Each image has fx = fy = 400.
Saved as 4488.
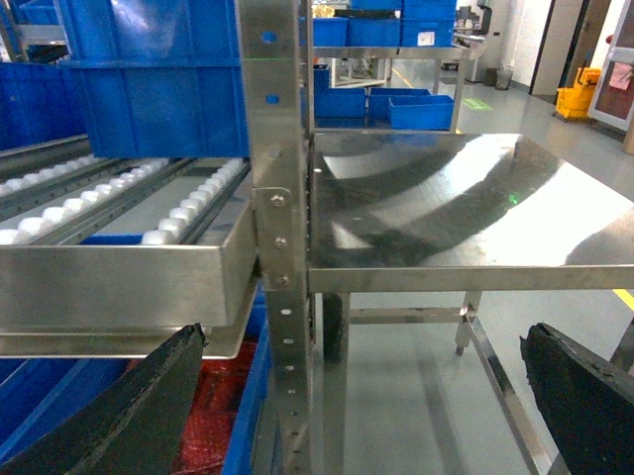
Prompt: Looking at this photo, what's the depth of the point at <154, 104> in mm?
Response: 708

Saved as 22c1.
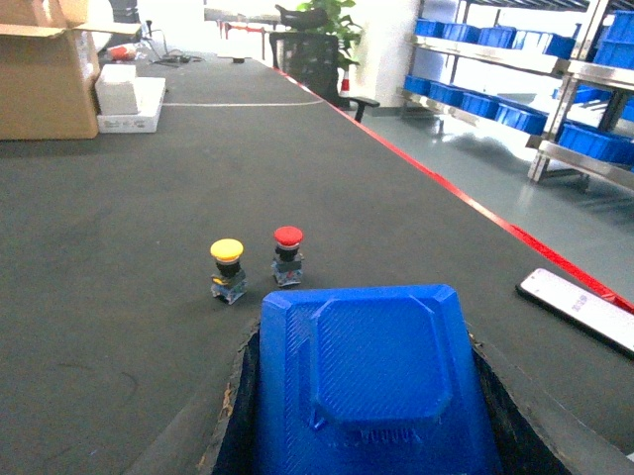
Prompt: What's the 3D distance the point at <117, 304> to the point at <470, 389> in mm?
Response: 519

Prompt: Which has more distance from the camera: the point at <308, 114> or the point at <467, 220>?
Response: point at <308, 114>

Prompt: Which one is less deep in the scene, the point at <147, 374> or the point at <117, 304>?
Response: point at <147, 374>

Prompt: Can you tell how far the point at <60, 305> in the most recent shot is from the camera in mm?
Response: 495

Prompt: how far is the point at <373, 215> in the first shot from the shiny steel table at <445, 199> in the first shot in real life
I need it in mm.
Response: 144

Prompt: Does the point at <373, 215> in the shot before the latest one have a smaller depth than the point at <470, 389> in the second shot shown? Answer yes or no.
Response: no

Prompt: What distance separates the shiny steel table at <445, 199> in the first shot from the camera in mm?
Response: 683

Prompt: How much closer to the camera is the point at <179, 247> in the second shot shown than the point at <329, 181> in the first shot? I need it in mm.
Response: 120

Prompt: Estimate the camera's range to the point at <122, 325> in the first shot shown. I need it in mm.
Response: 305

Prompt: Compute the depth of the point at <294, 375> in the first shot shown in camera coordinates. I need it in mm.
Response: 553

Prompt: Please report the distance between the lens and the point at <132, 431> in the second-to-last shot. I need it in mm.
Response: 68

